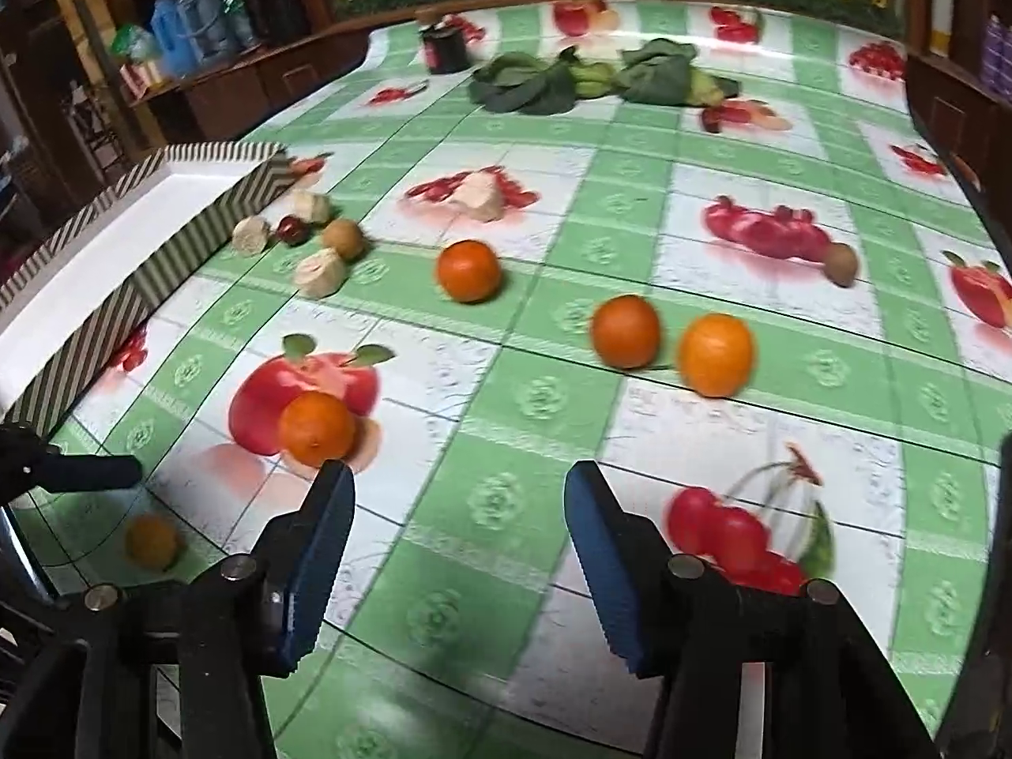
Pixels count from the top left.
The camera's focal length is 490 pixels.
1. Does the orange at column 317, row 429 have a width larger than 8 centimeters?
no
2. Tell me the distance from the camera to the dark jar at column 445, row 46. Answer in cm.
52.5 centimeters
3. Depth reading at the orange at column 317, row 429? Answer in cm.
18.8 centimeters
